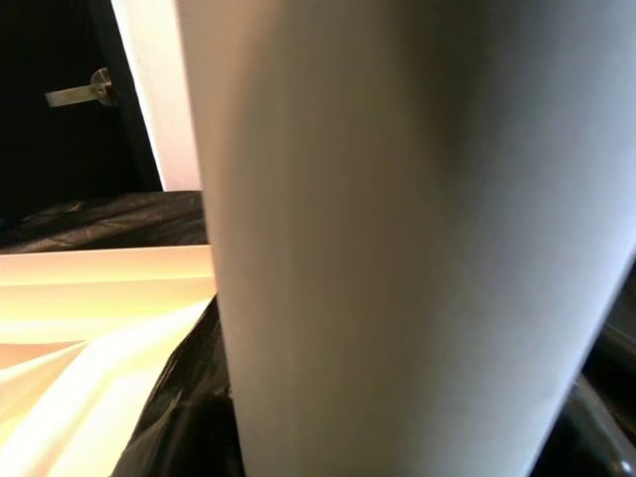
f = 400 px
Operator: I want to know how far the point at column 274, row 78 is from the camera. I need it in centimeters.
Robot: 4.9 cm
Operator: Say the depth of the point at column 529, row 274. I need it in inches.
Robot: 2.1 in
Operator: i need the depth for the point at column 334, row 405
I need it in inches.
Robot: 2.4 in
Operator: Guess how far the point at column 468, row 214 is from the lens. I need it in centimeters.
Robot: 4.9 cm
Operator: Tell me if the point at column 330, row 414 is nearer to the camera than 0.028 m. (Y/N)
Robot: N
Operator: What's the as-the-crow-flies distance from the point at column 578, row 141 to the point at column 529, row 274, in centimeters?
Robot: 1.7 cm
